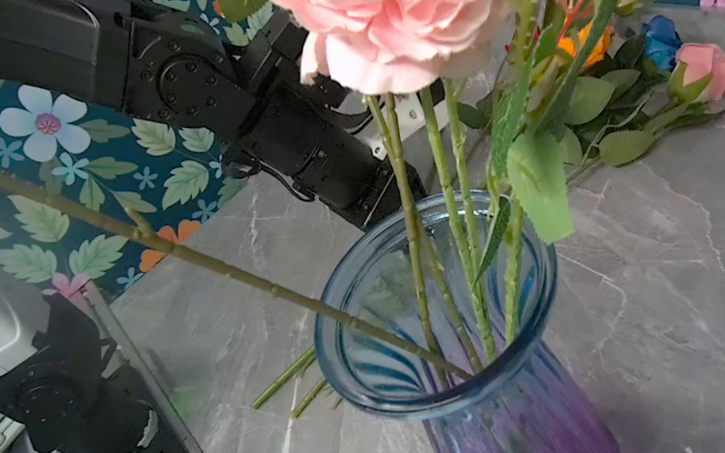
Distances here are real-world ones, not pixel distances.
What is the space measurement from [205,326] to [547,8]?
0.56m

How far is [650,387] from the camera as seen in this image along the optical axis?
35.0cm

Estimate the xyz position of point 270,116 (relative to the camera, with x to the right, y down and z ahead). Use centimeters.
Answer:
(-6.1, -7.5, 42.0)

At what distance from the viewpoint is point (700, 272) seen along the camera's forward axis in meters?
0.39

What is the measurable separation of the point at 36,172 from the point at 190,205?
0.19m

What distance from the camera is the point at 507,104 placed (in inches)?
5.82

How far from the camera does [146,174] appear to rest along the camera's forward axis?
0.83 meters

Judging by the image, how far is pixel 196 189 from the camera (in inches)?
34.37

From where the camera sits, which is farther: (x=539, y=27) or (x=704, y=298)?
(x=704, y=298)

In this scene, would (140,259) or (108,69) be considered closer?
(108,69)

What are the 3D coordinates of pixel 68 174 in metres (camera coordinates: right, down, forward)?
(-0.363, -0.061, 0.783)

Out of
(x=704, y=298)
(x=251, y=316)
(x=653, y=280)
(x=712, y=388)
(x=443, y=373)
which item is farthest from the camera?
(x=251, y=316)

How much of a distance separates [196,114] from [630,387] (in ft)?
1.15

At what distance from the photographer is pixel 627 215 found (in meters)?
0.46

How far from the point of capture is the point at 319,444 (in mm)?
459

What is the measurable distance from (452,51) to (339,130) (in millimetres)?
313

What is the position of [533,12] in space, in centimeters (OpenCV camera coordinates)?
(5.1, -5.9, 15.4)

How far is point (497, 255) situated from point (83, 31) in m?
0.28

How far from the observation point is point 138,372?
0.63 meters

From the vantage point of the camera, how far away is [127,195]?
82.5 centimetres

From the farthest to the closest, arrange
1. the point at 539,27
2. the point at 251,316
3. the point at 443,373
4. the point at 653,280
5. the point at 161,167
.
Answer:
the point at 161,167 > the point at 251,316 > the point at 653,280 > the point at 443,373 > the point at 539,27

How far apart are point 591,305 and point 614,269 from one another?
0.04 m
